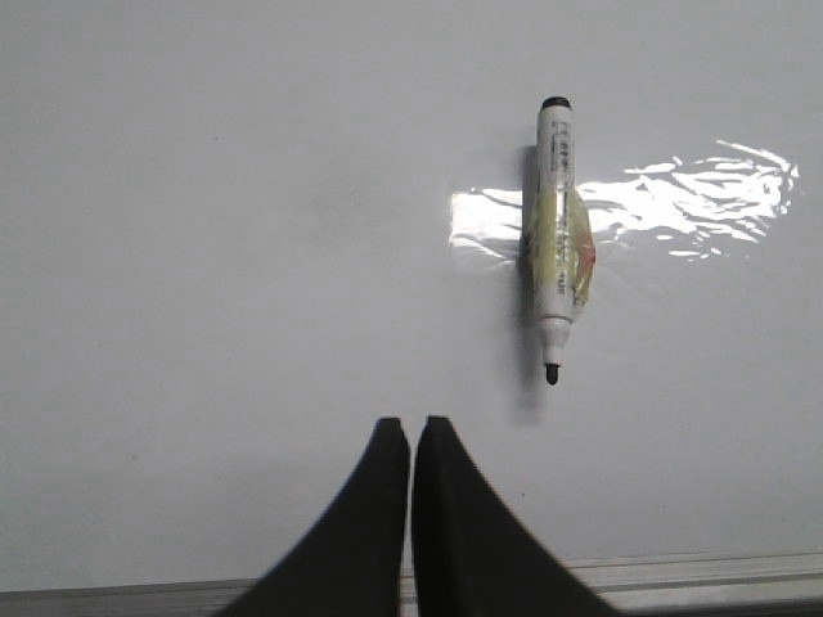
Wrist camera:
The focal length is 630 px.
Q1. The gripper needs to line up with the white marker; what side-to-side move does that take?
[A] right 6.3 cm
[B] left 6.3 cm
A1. A

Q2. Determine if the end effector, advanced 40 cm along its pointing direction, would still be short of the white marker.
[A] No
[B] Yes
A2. A

